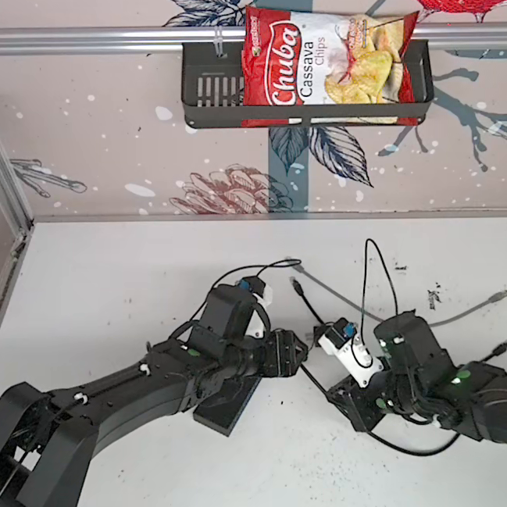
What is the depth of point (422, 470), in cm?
88.3
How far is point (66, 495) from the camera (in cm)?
47.2
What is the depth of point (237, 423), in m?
0.93
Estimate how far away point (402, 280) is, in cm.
114.6
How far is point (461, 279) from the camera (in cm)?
112.5
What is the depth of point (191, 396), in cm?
66.2
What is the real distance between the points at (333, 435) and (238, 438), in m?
0.15
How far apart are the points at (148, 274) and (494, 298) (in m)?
0.69
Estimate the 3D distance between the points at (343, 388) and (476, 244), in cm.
57.3
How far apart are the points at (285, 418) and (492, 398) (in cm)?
41.5
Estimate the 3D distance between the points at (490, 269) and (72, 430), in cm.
93.1
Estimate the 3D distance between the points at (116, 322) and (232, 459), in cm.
34.8
